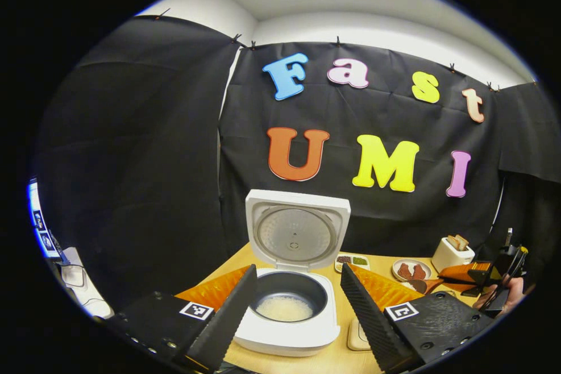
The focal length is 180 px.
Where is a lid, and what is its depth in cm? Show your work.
Location: (296, 221)
Edge pixels: (247, 226), (343, 237)
Size in pixels = sqrt((343 - 247)^2 + (237 - 226)^2) = 97 px
Physical size ≈ 22.2 cm
Distance from the camera = focal length * physical size / size in pixels = 180 * 22.2 / 97 = 41.2 cm
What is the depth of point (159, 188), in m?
0.599
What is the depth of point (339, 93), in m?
0.816
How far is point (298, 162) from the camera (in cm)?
91.0
